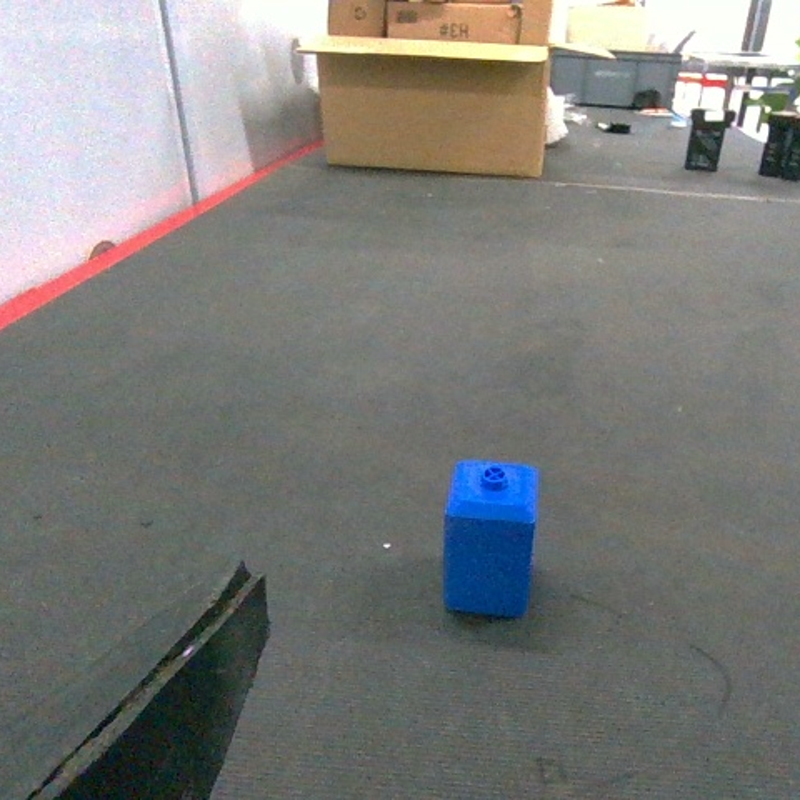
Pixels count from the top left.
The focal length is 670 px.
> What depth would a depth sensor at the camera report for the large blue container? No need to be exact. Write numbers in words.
Thirteen inches
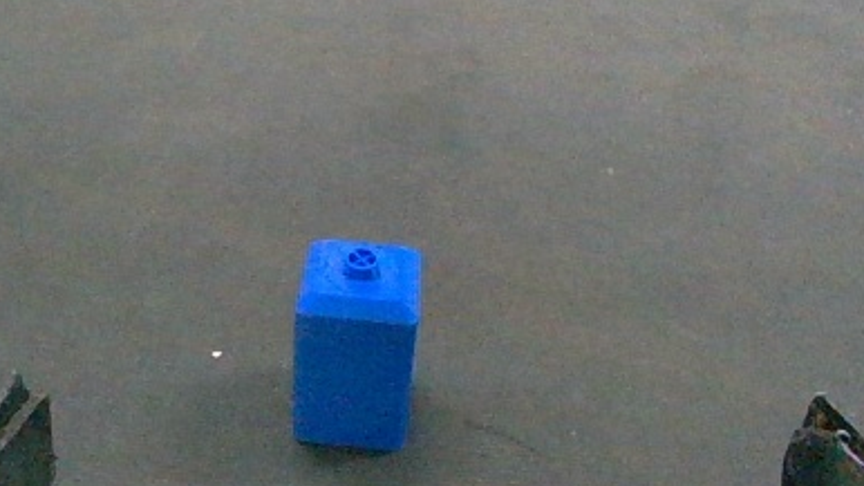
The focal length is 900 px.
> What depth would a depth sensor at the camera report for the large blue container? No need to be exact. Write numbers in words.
Thirteen inches
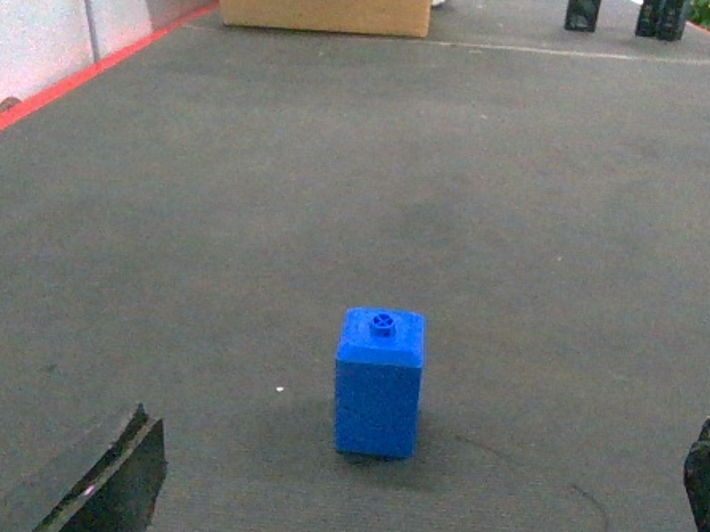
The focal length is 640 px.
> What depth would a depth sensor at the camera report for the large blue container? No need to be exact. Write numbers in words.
Thirteen inches
